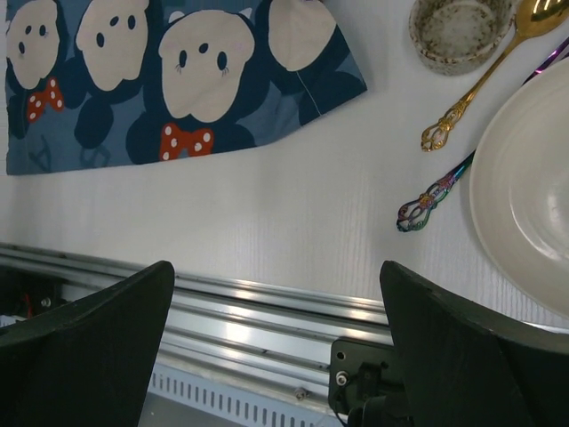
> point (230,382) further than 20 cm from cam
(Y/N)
Y
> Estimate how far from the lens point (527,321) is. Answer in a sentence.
The distance from the camera to point (527,321) comes out to 27.0 cm.
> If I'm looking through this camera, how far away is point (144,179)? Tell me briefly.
The depth of point (144,179) is 43.3 cm.
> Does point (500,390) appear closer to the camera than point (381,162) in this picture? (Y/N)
Y
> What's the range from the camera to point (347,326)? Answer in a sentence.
The estimated depth of point (347,326) from the camera is 33.0 cm.
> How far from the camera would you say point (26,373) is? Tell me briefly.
The depth of point (26,373) is 6.3 cm.
